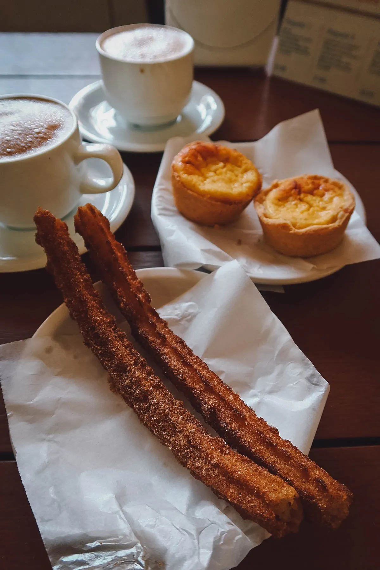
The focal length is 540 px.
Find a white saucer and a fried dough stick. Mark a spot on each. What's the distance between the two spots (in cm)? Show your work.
White saucer: pixel (135, 136), depth ≈ 47.9 cm
Fried dough stick: pixel (159, 401), depth ≈ 29.6 cm
Difference in the image plane ≈ 19.7 cm
Depth difference = 47.9 - 29.6 = 18.3 cm
Distance = √(difference in the image plane² + depth difference²) = √(19.7² + 18.3²) = 26.9 cm
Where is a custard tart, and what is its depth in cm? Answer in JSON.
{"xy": [304, 214], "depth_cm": 39.3}
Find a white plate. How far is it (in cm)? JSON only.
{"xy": [151, 281], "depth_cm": 35.7}
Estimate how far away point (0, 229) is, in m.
0.39
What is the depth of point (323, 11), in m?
0.51
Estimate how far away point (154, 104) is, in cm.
46.1
